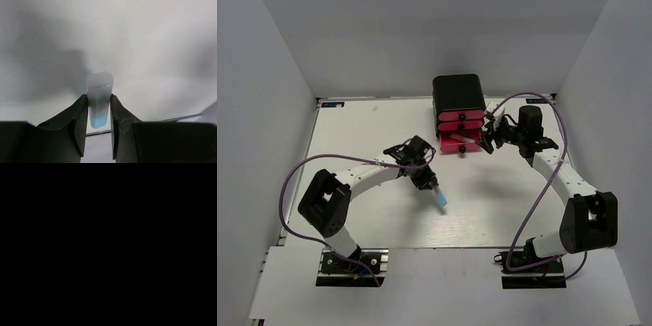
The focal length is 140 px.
A straight line from the spot at pixel x=165, y=69 to the frosted cap near x=99, y=91 would be 14.9 cm long.
Going straight from the spot at pixel x=208, y=67 to the spot at pixel x=77, y=50 covers 27.4 cm.
The camera is separated from the spot at pixel x=208, y=67 by 29.1 cm.
Looking through the camera, the spot at pixel x=77, y=50 is about 14.4 cm away.
From the lens, the frosted cap near x=99, y=91 is about 12.9 cm away.
Between the spot at pixel x=213, y=6 and the spot at pixel x=171, y=1, the one lying at greater depth is the spot at pixel x=213, y=6.
